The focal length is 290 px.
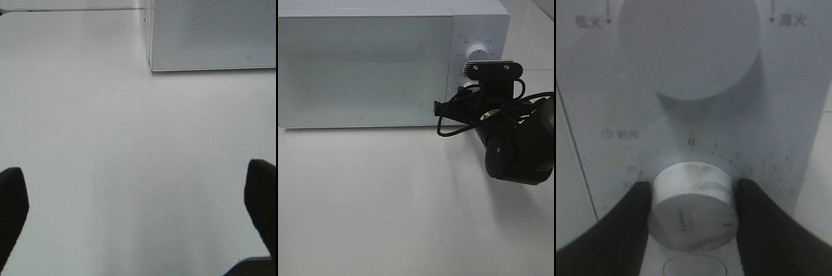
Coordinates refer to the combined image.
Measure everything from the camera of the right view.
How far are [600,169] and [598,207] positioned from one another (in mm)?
23

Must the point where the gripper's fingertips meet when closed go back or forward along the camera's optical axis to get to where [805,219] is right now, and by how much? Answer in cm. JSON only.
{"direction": "forward", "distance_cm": 12.8}

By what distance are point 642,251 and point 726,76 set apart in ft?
0.23

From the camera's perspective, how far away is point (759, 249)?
0.09 m

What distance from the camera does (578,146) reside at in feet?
0.38

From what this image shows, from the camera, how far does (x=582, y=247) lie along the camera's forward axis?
0.234 feet

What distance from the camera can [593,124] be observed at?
10.8 cm

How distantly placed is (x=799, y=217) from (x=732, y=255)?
0.400ft

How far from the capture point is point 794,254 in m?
0.07

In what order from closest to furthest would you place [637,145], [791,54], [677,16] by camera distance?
[677,16], [791,54], [637,145]

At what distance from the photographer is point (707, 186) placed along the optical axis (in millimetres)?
109

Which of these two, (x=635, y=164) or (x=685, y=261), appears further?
(x=685, y=261)

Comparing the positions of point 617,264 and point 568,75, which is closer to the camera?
point 617,264

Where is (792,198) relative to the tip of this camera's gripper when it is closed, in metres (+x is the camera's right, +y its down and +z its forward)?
(0.044, 0.000, 0.008)

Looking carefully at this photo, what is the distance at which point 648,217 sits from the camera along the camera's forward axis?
11.3 cm

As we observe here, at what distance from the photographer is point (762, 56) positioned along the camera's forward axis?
0.09 meters

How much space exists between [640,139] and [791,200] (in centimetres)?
7.2

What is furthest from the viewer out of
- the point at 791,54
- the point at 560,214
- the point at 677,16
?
the point at 560,214

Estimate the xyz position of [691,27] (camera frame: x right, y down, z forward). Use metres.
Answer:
(-0.001, -0.028, 0.071)

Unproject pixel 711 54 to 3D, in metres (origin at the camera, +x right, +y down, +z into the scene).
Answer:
(0.005, -0.022, 0.074)

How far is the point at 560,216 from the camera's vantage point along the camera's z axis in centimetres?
13.9

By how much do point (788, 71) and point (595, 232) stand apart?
7.6 centimetres

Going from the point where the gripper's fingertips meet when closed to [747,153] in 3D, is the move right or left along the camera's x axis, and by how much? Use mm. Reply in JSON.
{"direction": "right", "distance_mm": 22}

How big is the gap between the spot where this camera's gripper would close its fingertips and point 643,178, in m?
0.02

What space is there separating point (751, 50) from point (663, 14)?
0.02 m

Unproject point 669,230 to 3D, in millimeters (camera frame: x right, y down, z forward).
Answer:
(-10, 37, 117)

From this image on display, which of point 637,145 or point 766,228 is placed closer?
point 766,228
